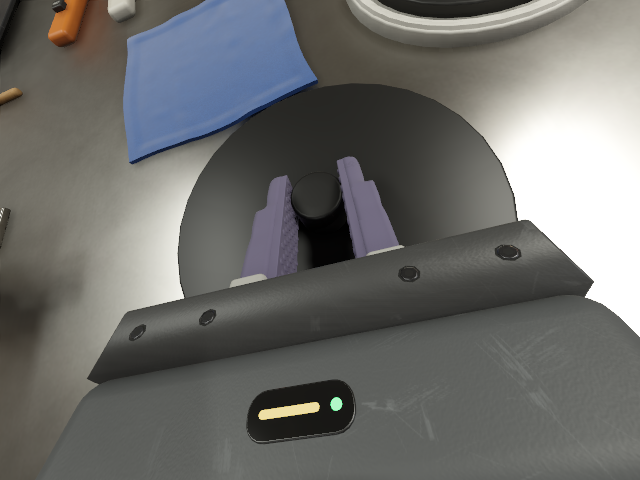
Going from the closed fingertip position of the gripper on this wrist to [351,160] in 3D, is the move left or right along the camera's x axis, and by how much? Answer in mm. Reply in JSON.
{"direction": "right", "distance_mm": 18}

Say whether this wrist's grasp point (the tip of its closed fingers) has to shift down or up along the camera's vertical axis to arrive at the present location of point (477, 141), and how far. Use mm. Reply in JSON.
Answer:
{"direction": "up", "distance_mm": 22}

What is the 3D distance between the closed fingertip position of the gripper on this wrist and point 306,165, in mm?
24

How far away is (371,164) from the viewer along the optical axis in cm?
15.7

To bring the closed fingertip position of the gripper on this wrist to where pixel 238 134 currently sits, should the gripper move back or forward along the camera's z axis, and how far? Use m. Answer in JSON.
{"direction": "forward", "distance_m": 0.040}

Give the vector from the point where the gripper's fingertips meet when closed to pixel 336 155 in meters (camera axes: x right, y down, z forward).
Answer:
(0.012, -0.020, 0.016)

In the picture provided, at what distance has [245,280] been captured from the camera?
0.087m

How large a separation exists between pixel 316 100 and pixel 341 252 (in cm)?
11.1

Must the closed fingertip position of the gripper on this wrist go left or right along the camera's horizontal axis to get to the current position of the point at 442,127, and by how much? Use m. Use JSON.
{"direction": "right", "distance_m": 0.073}

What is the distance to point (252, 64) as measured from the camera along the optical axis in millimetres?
302

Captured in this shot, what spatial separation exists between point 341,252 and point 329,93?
11.4 centimetres

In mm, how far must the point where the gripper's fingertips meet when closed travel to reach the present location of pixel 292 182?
23

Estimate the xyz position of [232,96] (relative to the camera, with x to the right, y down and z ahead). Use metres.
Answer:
(-0.096, -0.158, 0.292)

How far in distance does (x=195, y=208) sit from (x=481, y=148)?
0.577 ft

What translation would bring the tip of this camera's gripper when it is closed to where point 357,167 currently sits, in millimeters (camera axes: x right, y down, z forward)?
(20, -3, -21)

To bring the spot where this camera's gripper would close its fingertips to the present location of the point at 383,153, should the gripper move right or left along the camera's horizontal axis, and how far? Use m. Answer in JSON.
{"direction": "right", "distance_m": 0.040}

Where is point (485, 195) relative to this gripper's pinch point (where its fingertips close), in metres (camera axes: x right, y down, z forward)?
(0.087, 0.009, -0.013)

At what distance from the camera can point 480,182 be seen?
5.48 inches

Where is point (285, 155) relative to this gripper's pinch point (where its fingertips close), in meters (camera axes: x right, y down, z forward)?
(-0.021, -0.023, 0.024)

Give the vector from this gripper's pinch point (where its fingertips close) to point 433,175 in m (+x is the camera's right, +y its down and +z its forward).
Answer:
(0.064, -0.003, -0.003)
